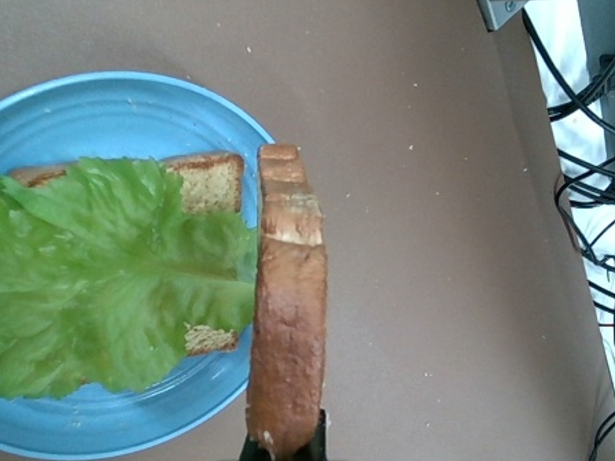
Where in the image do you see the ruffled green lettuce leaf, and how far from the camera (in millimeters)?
(69, 275), 231mm
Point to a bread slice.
(206, 183)
